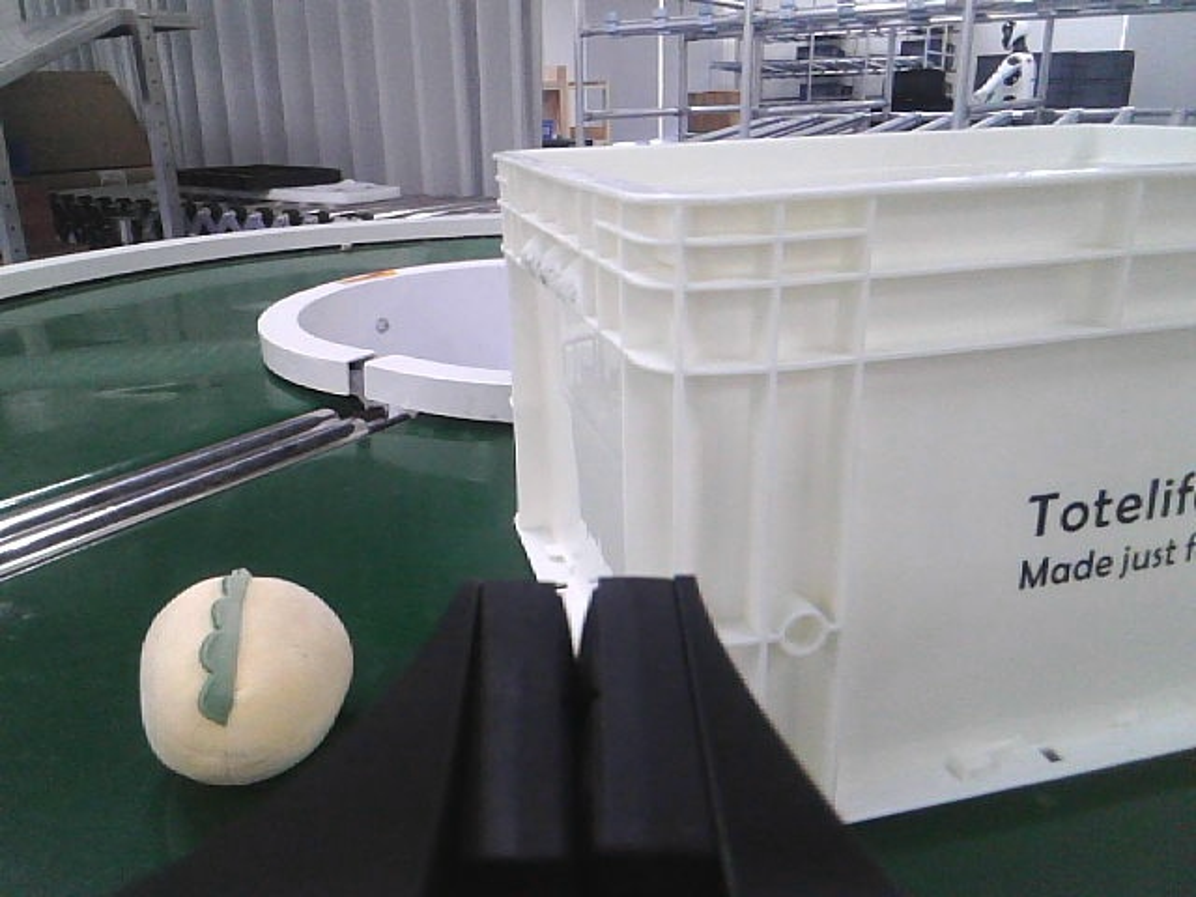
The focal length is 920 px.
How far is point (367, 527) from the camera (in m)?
0.56
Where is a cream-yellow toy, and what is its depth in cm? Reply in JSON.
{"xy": [247, 658], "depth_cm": 34.5}
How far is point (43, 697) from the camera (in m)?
0.41
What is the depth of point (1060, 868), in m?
0.30
